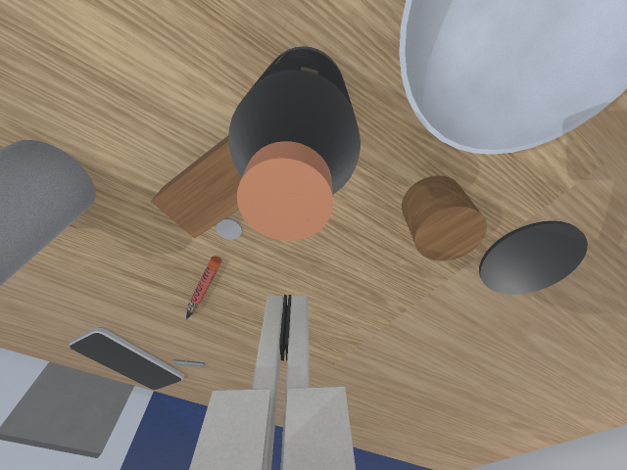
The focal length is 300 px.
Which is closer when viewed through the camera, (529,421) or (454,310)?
(454,310)

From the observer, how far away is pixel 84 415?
1258 millimetres

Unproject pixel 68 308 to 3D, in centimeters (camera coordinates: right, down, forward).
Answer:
(-29.5, 8.9, 35.7)

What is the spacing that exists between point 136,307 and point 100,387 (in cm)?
138.8

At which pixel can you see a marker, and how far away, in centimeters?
(203, 285), 31.1 centimeters

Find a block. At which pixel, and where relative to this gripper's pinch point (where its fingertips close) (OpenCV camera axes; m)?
(202, 192), offset (-0.073, -0.064, 0.087)

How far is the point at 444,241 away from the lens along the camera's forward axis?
0.734 ft

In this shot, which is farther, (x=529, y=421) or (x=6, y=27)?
(x=529, y=421)

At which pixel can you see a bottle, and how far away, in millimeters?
(287, 169), 86 millimeters

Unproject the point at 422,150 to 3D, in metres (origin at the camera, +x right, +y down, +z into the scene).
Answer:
(0.084, -0.065, 0.229)

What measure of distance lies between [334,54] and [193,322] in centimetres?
33.0

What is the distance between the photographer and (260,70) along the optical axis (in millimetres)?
198

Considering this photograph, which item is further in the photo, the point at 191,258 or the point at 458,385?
the point at 458,385

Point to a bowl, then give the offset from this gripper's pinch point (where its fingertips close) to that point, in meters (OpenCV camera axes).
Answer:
[510, 68], offset (0.138, -0.138, 0.052)

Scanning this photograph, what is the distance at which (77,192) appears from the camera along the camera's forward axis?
0.236m

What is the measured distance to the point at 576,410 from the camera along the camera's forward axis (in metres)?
0.503

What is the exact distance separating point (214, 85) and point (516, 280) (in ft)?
1.093

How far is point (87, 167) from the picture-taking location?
0.798 ft

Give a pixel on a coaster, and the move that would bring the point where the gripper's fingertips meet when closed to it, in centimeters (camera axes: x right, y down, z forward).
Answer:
(533, 258), offset (22.5, -0.9, 15.1)

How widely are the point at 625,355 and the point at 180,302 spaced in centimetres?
58.0

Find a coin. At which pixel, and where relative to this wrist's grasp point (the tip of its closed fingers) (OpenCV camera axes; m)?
(228,229), offset (-0.067, -0.036, 0.139)

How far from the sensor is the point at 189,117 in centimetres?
21.7

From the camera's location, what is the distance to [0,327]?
1.258 ft
